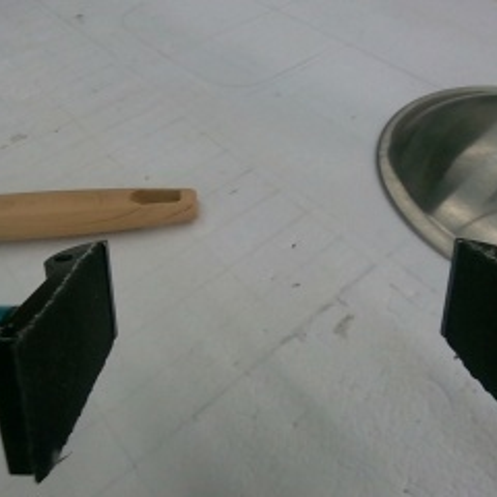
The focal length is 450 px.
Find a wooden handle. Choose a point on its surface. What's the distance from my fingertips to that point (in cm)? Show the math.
Where the fingertips would meet: pixel (266, 274), depth ≈ 11.2 cm
Wooden handle: pixel (46, 214), depth ≈ 18.8 cm
Ahead = object depth - fingertip depth = 18.8 - 11.2 = 7.6 cm
Right of the fingertips ≈ -8.6 cm
Down from the fingertips ≈ -2.1 cm
Straight-line distance = √(ahead² + right² + down²) = √(7.6² + (-8.6)² + (-2.1)²) = 11.7 cm
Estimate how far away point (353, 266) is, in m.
0.186
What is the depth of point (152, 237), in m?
0.199
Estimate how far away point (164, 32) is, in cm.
31.8
